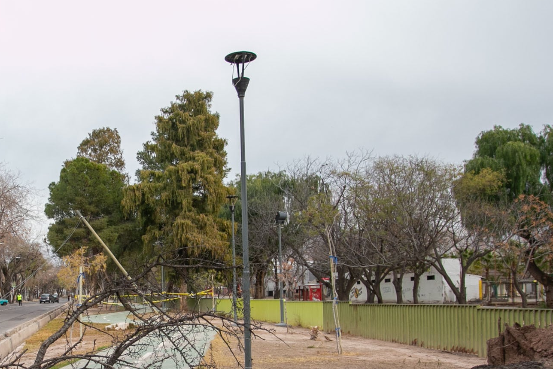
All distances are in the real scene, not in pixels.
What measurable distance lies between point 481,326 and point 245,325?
32.2 feet

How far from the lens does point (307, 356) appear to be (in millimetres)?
15540

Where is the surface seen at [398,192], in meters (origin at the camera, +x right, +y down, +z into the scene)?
(4.89, 0.48, 29.15)

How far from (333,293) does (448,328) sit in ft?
13.8

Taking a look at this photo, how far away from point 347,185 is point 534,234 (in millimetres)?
8293

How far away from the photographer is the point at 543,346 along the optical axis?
791 cm

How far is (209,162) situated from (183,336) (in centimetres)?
3275

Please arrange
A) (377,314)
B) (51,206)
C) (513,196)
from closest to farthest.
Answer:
(377,314) → (513,196) → (51,206)

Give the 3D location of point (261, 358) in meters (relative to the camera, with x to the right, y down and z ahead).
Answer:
(-0.36, 4.16, 15.20)

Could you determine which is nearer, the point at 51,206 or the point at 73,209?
the point at 73,209

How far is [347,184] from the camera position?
33.3 meters

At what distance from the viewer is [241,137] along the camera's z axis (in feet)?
38.2

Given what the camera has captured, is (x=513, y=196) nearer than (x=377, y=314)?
No

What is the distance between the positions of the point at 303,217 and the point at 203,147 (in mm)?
8483

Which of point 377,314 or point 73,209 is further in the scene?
point 73,209

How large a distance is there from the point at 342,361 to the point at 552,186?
103 ft

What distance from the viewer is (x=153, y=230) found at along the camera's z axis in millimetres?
38593

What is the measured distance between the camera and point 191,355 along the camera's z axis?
13382 millimetres

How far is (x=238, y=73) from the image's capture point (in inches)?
443

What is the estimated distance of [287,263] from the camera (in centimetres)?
4678

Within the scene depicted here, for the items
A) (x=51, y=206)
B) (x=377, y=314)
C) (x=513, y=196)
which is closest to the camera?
(x=377, y=314)

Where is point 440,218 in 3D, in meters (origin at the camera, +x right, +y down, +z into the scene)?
(6.69, 1.61, 29.54)

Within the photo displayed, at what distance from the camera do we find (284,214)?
19.8 metres
